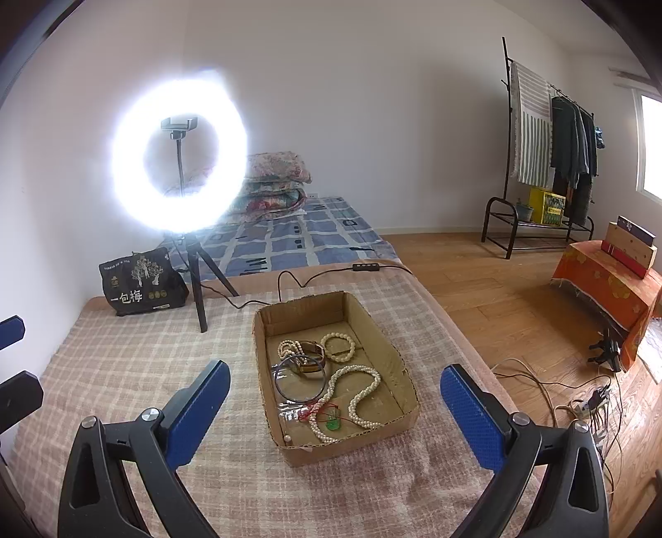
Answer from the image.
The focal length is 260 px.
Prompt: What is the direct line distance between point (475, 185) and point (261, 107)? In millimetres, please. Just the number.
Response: 1692

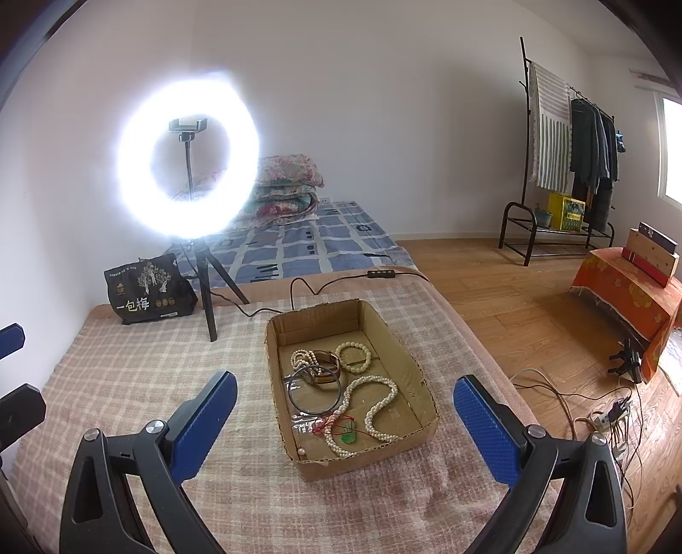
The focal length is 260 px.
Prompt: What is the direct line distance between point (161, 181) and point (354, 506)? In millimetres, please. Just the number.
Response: 1396

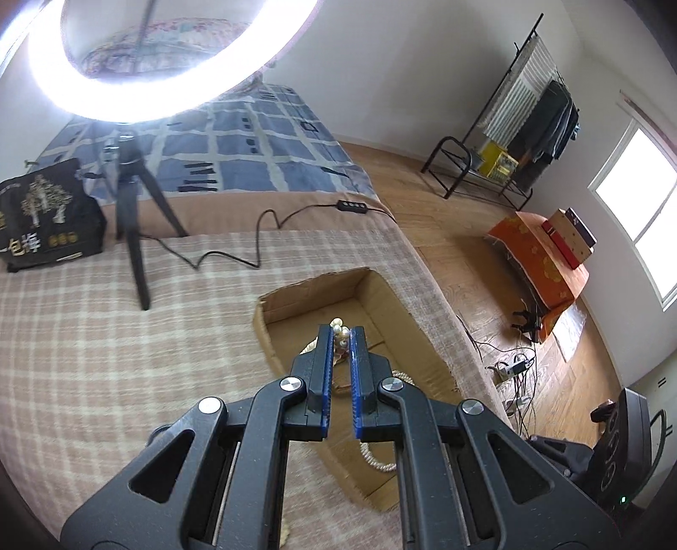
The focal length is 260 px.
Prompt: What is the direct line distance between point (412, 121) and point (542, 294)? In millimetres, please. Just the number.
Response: 1489

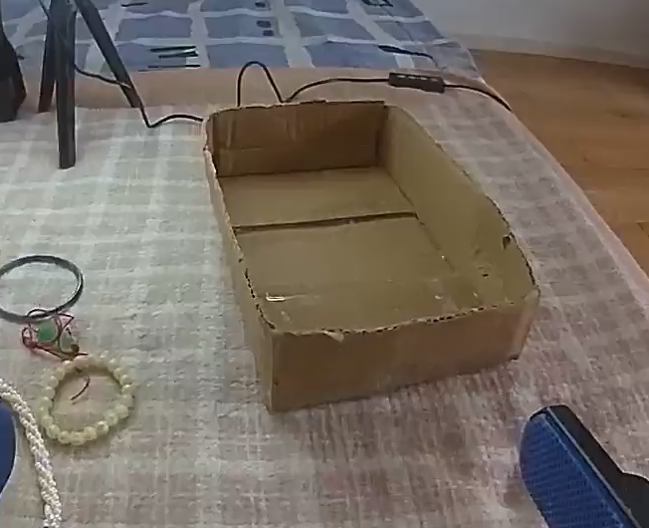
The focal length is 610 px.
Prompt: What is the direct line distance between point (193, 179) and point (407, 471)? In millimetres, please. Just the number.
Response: 318

